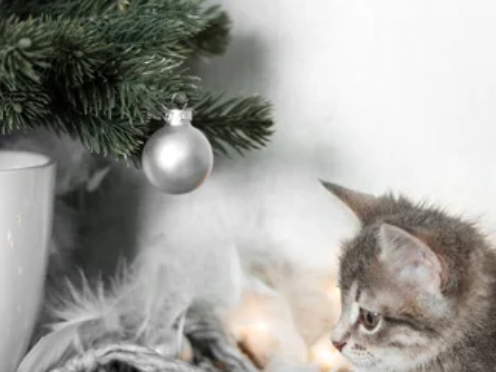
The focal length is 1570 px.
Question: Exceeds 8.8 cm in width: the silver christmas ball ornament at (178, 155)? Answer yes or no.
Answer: no

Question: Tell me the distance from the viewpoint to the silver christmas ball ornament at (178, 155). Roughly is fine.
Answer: 89 cm

